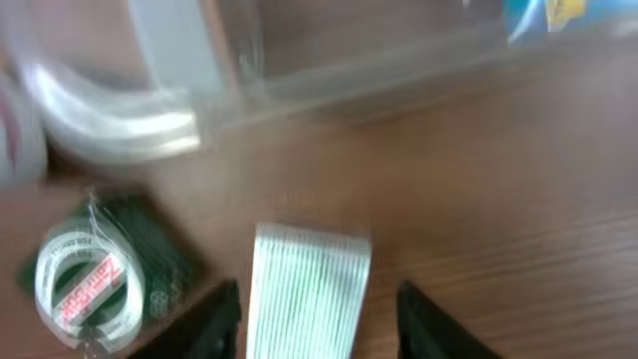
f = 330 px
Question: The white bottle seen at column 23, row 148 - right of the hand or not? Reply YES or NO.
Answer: NO

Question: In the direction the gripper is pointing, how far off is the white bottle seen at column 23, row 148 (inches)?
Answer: 3.6 in

